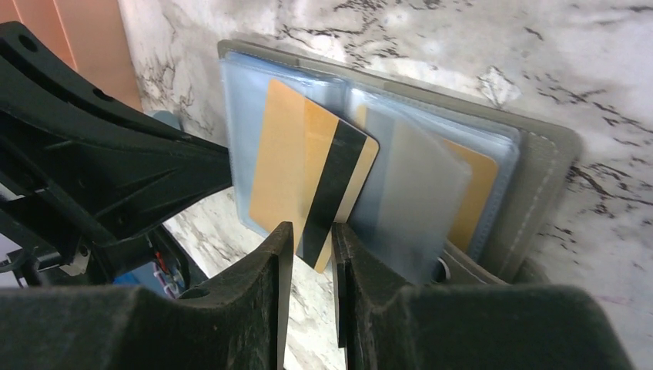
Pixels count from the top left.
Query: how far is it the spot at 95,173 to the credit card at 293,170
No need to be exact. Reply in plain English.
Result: It's about 9 cm.
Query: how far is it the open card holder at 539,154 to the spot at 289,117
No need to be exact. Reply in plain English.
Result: It's about 9 cm.
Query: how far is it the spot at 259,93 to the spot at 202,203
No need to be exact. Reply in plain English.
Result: It's about 17 cm.
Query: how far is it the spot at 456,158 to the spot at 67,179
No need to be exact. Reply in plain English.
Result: It's about 16 cm.
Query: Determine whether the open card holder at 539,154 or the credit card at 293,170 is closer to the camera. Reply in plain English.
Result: Looks like the open card holder.
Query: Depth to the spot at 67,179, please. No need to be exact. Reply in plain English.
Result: Close to 15 cm.
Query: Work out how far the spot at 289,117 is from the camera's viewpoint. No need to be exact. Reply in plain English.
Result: Approximately 14 cm.
